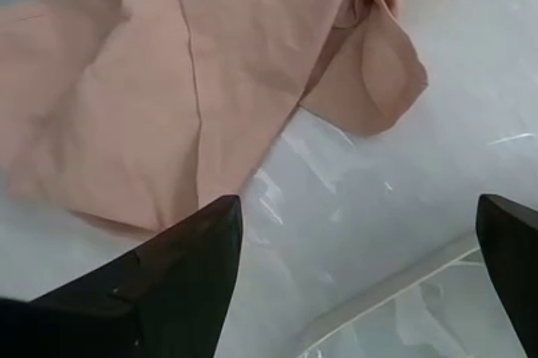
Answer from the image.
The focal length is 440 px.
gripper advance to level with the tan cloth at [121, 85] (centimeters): 14
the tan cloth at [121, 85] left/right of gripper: left
